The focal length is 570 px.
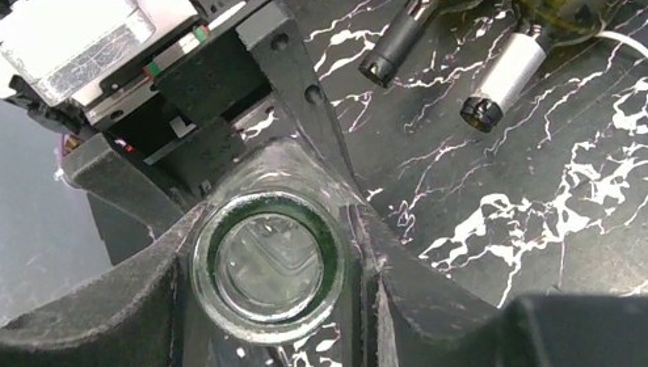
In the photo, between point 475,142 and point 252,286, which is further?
point 475,142

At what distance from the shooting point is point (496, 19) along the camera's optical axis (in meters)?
0.474

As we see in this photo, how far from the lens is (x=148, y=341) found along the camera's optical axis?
0.261ft

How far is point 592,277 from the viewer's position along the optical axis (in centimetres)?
39.1

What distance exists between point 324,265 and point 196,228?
2.9cm

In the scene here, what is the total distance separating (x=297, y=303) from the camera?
0.127m

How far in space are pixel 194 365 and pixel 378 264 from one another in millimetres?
44

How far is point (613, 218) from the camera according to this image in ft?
1.300

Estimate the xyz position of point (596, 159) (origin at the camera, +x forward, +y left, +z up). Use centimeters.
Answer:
(41.1, -19.5, 1.8)

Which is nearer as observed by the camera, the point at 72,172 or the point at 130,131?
the point at 72,172

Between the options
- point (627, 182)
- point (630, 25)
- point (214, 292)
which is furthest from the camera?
point (630, 25)

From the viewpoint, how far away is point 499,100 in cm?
39.8

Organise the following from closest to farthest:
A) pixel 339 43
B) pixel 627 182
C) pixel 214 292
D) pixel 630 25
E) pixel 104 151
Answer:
1. pixel 214 292
2. pixel 104 151
3. pixel 627 182
4. pixel 630 25
5. pixel 339 43

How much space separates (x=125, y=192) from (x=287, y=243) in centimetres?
13.0

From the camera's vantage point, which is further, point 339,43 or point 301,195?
point 339,43

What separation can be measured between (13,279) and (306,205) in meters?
0.615

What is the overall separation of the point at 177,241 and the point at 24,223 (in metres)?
0.625

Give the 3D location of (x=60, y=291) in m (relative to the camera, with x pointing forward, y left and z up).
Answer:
(0.592, 0.275, -0.112)

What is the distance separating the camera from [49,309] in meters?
0.078

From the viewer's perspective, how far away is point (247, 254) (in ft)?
0.420

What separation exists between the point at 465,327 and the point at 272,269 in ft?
0.210

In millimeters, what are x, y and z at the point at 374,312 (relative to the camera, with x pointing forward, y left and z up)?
(86, -7, -19)

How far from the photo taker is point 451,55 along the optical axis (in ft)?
1.580
